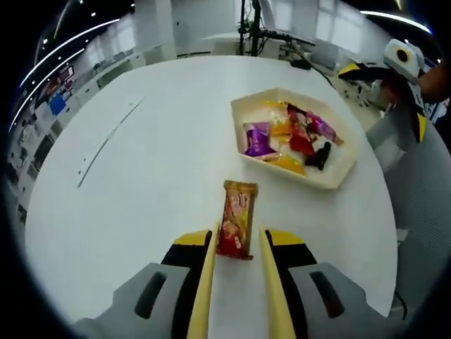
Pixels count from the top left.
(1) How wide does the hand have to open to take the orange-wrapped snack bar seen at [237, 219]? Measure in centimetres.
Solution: 2.9 cm
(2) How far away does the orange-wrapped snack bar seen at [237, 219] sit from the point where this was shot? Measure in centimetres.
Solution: 13.9 cm
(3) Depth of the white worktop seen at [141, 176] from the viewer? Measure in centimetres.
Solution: 18.2 cm
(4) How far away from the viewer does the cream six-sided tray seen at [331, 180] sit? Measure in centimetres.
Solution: 15.8 cm
